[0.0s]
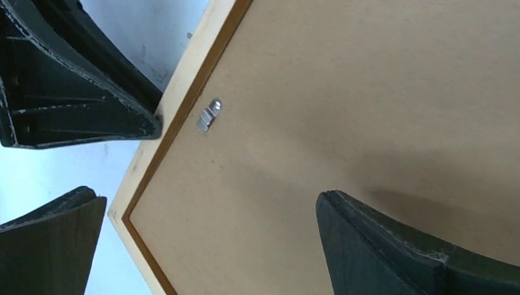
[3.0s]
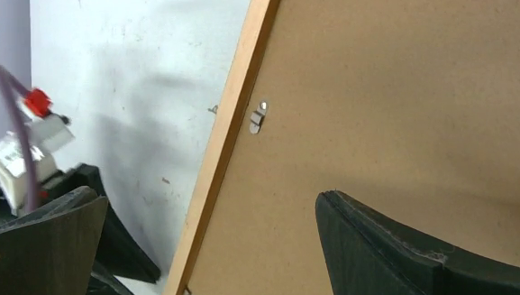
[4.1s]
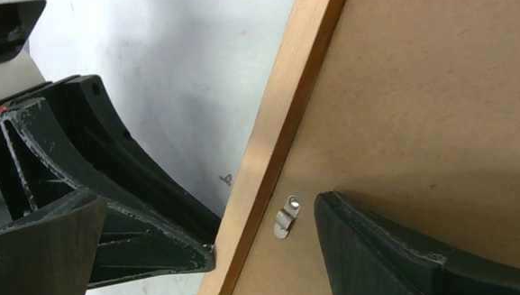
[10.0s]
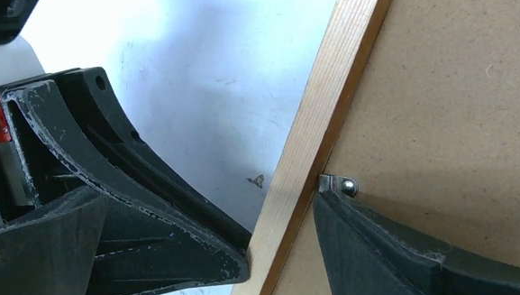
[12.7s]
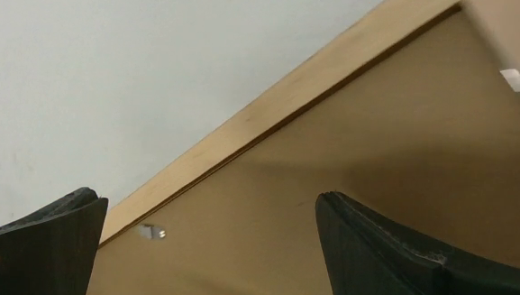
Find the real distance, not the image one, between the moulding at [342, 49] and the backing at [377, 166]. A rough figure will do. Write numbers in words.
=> Five centimetres
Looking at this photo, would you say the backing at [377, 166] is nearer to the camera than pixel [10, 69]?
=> Yes
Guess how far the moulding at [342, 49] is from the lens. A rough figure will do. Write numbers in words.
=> Fifteen centimetres
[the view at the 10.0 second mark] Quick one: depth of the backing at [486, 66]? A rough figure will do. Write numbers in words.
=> Twelve centimetres
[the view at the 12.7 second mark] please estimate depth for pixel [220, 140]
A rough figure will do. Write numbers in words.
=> Nineteen centimetres
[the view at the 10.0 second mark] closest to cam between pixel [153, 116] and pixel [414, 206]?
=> Pixel [414, 206]
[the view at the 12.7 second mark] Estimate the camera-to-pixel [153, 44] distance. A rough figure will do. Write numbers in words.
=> Twenty-three centimetres
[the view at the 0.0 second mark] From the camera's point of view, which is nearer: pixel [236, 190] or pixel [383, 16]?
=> Pixel [383, 16]
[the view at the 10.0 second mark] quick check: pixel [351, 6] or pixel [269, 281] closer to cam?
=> Pixel [351, 6]
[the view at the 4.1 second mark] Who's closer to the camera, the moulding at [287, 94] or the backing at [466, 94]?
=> The backing
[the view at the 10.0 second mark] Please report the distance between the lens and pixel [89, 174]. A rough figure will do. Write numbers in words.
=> Fifteen centimetres
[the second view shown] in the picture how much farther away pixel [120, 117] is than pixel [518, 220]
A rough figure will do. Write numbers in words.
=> Twenty-three centimetres
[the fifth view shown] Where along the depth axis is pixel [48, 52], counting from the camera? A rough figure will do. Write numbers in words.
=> Thirty centimetres
